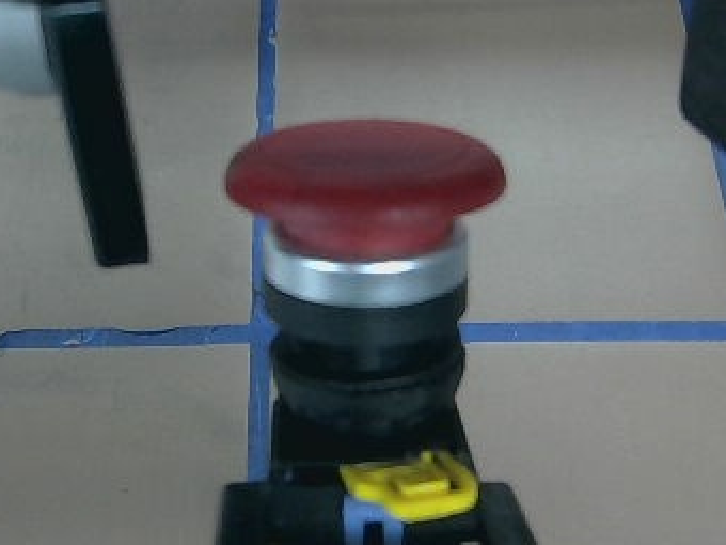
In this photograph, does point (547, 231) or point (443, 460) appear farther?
point (547, 231)

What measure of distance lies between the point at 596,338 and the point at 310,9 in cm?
24.5

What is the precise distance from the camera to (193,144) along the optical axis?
0.530 meters

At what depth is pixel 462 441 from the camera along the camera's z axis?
0.479 feet

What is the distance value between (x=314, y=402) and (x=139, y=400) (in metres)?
0.350

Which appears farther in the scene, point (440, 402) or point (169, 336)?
point (169, 336)

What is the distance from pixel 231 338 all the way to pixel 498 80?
20.6cm

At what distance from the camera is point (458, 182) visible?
136 millimetres

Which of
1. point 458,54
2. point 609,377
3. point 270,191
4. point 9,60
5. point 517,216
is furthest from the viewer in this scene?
point 458,54

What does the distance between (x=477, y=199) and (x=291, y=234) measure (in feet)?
0.086

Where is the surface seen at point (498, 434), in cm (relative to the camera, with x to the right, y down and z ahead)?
(6.2, 7.4, 47.0)

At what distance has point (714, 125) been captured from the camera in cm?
16.2

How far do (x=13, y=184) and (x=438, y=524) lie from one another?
43.4 centimetres

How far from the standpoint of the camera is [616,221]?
20.25 inches

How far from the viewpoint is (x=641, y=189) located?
52.2 cm

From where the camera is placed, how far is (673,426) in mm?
473

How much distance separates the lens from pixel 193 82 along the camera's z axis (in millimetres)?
546

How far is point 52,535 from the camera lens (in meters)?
0.449

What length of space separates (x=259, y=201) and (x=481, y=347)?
36.0cm

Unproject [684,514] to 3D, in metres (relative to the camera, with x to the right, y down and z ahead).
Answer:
(0.141, 0.105, 0.458)

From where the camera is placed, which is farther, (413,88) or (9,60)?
(413,88)

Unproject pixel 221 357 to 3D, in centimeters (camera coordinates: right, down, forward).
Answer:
(-6.9, 4.1, 48.3)

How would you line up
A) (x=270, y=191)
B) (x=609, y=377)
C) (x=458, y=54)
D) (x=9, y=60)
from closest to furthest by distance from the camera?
(x=9, y=60), (x=270, y=191), (x=609, y=377), (x=458, y=54)
